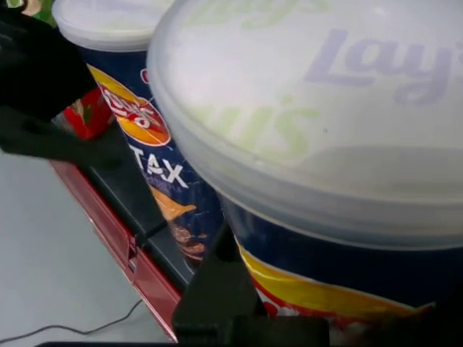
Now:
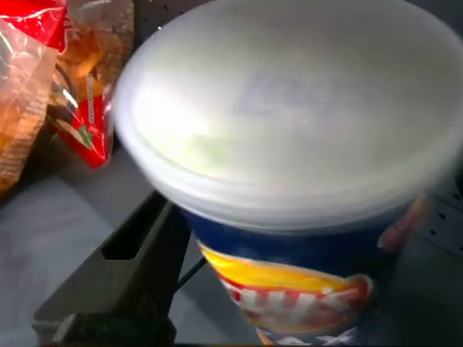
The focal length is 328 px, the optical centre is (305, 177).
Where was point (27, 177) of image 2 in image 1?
hidden
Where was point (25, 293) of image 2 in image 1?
hidden
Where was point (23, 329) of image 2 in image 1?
hidden
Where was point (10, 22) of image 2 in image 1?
out of view
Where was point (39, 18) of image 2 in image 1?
out of view
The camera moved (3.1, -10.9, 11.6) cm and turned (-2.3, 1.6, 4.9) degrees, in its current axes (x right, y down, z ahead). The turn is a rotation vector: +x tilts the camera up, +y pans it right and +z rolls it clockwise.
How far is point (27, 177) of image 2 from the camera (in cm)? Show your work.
In image 1: hidden, so can't triangulate
Depth ~ 31.7 cm
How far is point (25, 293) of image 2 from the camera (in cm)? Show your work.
In image 1: hidden, so can't triangulate
Depth ~ 24.6 cm
